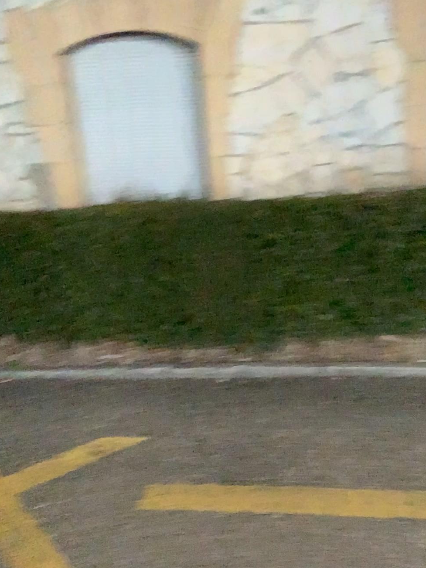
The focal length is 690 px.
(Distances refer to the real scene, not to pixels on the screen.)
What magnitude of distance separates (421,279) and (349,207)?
1.52 ft

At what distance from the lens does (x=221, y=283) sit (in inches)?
131

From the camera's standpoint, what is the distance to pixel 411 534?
2.15 metres

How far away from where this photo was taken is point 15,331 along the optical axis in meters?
3.66

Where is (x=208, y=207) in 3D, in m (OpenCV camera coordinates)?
(-0.02, -0.36, 3.27)

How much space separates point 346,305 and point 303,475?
101 centimetres

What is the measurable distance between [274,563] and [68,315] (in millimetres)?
1830

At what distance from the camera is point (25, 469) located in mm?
2731

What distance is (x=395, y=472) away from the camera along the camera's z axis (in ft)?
8.06

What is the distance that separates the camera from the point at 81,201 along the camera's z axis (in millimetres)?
3745

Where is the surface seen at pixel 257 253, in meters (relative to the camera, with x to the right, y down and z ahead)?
(0.21, -0.14, 3.26)

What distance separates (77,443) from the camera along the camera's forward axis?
288cm

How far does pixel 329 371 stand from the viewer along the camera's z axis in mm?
3282

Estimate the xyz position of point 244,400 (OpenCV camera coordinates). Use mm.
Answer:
(142, 521, 3083)

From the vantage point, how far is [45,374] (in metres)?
3.54

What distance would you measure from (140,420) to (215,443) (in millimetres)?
410
